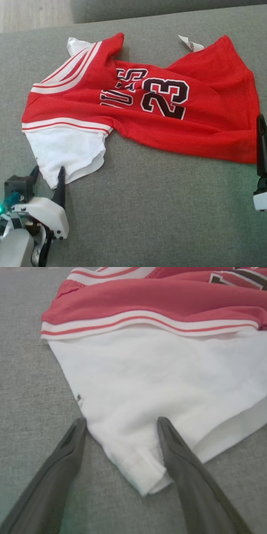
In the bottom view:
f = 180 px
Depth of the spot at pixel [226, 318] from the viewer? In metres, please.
0.145 metres

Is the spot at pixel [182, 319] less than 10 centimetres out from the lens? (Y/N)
N

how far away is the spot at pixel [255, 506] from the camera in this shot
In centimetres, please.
8.3 centimetres

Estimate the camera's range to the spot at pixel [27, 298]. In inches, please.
6.2 inches

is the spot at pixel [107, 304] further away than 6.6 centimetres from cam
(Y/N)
Y

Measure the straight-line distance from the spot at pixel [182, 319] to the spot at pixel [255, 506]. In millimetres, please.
131 millimetres

